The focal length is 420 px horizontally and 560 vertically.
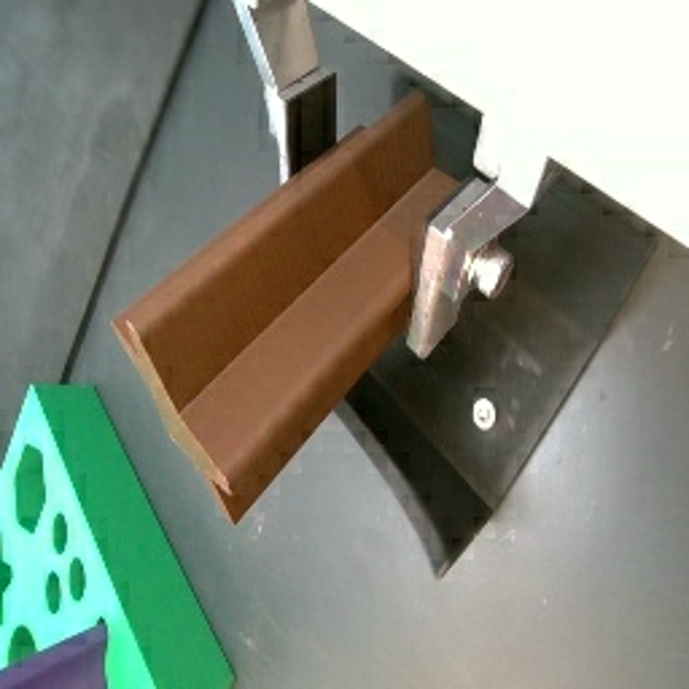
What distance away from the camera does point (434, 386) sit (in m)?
0.21

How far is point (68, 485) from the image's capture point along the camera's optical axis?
0.964 feet

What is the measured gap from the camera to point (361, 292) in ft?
0.42

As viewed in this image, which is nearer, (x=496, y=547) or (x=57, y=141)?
(x=496, y=547)

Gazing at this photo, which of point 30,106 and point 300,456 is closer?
point 300,456

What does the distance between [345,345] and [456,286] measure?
0.03 metres

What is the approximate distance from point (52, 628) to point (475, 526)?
29.9 cm

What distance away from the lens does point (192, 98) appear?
32.7 centimetres

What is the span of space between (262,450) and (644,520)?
0.16m

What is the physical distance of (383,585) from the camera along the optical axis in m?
0.22

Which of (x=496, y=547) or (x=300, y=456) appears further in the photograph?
(x=300, y=456)

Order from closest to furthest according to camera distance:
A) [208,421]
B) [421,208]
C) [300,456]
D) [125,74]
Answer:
[208,421] → [421,208] → [300,456] → [125,74]

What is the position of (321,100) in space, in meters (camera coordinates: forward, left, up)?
(0.150, 0.005, 0.066)

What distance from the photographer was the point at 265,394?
111 mm

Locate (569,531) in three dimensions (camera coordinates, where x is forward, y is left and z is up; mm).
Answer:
(180, -100, -59)

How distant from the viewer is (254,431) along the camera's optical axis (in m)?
0.10

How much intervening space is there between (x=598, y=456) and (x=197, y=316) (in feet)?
0.54

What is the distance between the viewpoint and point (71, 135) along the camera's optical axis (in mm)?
332

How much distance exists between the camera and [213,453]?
10.3cm

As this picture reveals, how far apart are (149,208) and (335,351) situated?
0.29 metres

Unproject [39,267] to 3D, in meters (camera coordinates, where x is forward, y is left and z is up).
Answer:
(0.358, 0.255, 0.051)

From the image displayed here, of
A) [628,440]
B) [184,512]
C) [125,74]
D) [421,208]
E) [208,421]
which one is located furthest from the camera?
[125,74]

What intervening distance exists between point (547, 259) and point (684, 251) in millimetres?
51
